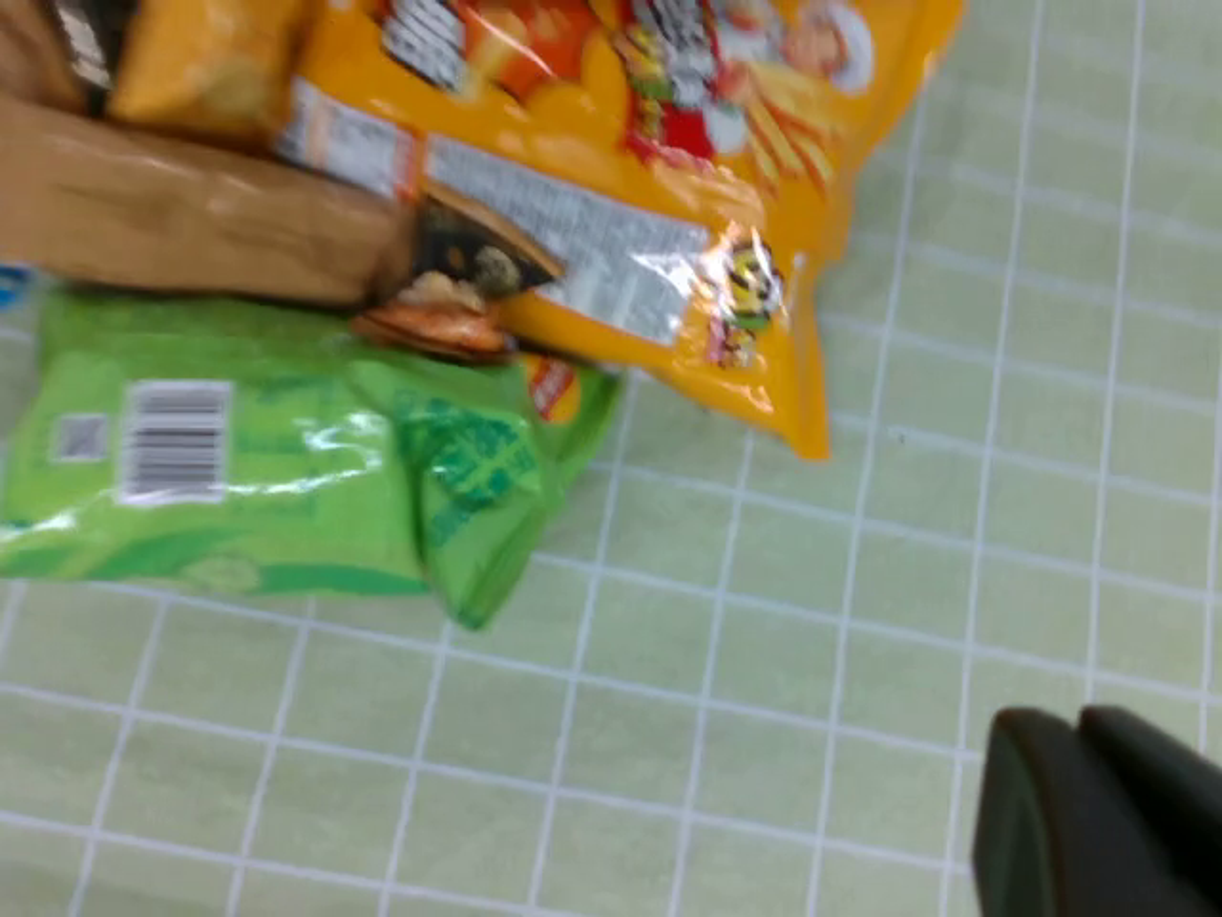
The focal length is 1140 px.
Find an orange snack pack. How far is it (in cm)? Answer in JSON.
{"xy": [676, 144], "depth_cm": 39.6}
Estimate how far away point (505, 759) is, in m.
0.413
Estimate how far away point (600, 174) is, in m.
0.397
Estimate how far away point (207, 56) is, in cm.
37.2
